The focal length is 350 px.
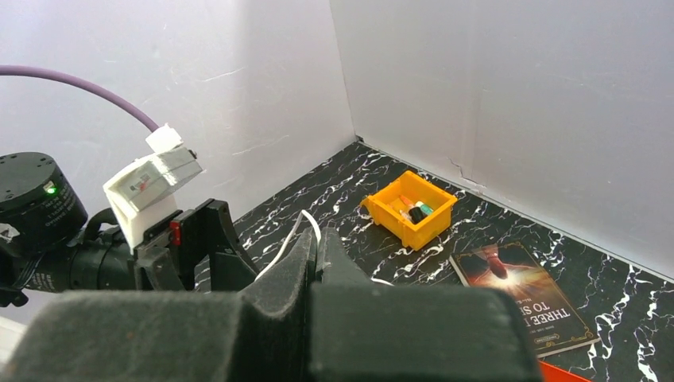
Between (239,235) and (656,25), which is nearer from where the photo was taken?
(656,25)

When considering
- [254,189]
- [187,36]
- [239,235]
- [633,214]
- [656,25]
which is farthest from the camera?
[254,189]

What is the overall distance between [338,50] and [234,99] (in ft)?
1.045

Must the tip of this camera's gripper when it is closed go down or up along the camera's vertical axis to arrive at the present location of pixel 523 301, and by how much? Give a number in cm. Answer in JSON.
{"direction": "down", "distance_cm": 15.9}

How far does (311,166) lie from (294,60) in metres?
0.288

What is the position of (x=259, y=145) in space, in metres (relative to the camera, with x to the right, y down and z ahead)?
(-0.200, -0.126, 0.882)

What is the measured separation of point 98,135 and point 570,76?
0.835 metres

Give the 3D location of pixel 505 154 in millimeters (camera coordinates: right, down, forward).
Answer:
(347, -82, 707)

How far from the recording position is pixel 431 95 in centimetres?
77.2

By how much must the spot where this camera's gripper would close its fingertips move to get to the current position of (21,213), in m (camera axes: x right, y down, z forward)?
(-0.198, -0.005, 0.073)

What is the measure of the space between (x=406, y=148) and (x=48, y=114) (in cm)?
76.7

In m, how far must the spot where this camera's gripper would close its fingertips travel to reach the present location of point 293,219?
0.698

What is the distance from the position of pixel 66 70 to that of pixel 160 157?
52.2 cm

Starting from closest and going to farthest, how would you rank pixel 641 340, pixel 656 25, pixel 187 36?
pixel 656 25
pixel 641 340
pixel 187 36

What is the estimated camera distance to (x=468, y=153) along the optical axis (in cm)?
78.1

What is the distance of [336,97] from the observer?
3.214ft

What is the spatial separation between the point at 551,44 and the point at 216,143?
2.258ft

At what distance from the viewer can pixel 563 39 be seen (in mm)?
521

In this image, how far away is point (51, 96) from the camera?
1.905 feet

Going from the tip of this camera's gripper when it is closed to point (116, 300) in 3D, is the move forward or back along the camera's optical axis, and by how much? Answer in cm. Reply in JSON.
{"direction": "back", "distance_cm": 11.6}

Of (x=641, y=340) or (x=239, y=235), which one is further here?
(x=239, y=235)

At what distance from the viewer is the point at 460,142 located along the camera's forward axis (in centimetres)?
77.9

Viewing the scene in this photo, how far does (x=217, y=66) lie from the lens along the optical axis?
0.735 m

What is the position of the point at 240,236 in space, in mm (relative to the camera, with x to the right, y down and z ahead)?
(-234, 101, 830)

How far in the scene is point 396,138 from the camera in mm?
939

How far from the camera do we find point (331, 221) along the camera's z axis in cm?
80.8

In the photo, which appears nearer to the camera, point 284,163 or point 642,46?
point 642,46
